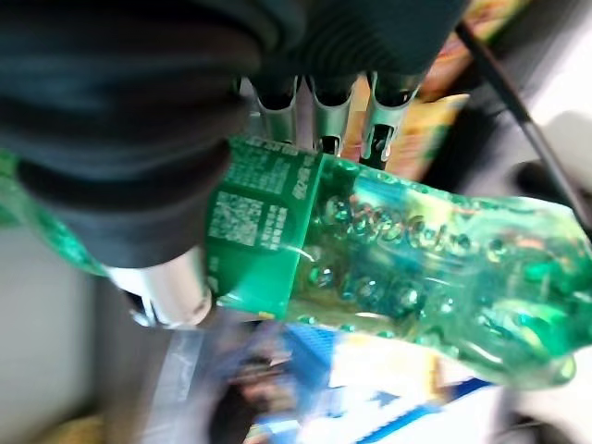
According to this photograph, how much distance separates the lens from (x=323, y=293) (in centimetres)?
10.8

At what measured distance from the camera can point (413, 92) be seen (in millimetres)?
119

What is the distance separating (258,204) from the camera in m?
0.105

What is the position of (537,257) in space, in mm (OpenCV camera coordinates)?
(93, 8, 106)

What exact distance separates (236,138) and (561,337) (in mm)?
137

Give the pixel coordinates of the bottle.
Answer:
[417,269]

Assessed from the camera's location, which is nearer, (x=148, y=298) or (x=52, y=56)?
(x=52, y=56)

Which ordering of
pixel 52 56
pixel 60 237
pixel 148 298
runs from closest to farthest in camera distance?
pixel 52 56, pixel 148 298, pixel 60 237

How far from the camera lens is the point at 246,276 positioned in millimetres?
106

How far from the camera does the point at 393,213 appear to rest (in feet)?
0.361

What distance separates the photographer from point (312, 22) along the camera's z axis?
5.9 centimetres

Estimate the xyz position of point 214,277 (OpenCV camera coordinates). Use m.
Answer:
(-0.025, 0.015, 0.106)

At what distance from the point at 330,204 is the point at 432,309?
53mm

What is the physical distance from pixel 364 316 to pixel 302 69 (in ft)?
0.275

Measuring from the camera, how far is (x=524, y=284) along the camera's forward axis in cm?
10.6

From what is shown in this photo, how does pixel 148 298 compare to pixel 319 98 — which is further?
pixel 319 98

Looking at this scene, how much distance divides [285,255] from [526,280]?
8.8 centimetres

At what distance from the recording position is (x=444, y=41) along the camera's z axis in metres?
0.076
